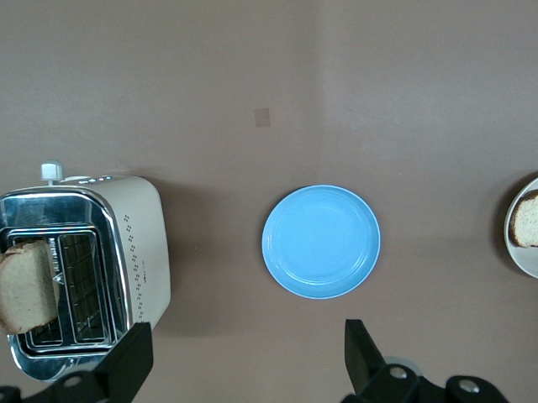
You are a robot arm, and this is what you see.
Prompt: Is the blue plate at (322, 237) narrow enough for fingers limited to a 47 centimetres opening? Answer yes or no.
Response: Yes.

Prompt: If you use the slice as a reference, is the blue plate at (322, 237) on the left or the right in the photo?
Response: right

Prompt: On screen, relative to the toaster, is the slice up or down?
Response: down

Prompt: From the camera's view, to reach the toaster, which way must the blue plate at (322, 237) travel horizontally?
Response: left

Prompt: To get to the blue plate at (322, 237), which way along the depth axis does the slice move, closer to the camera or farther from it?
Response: farther

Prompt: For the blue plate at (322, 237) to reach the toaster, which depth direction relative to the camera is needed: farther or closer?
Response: closer

